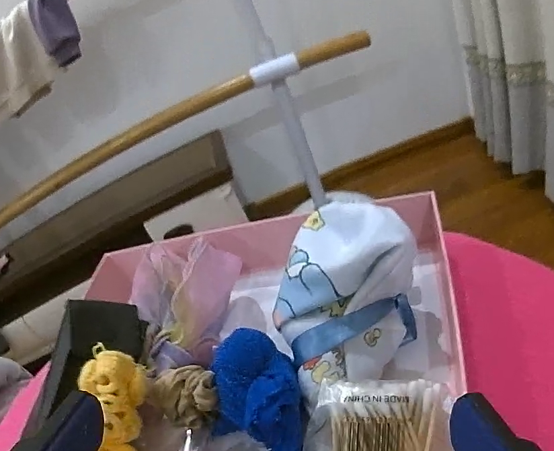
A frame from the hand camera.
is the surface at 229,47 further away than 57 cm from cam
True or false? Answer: true
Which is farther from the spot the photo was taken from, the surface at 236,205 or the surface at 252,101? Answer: the surface at 252,101
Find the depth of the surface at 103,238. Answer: 116.4 cm
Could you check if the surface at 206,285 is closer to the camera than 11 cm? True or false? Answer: false
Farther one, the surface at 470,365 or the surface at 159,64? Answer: the surface at 159,64
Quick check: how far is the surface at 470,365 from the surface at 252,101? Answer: 130.0 cm
